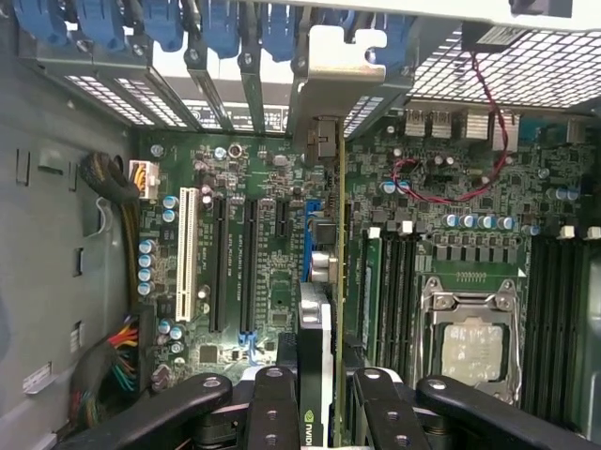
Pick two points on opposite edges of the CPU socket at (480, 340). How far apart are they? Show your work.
Actual span ≈ 7.6 cm
Edge pixels: (414, 338), (518, 342)
Span in the image = √((518 - 414)² + (342 - 338)²) = 104 px
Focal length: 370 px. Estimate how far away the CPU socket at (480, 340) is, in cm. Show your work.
Depth = focal length · actual span / span in the image = 370 · 7.6 / 104 = 27.0 cm
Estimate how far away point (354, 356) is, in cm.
12.5
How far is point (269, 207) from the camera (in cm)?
25.1
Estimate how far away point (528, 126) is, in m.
0.248
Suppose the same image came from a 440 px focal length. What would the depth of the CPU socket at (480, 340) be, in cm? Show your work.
Depth = focal length · actual span / span in the image = 440 · 7.6 / 104 = 32.2 cm
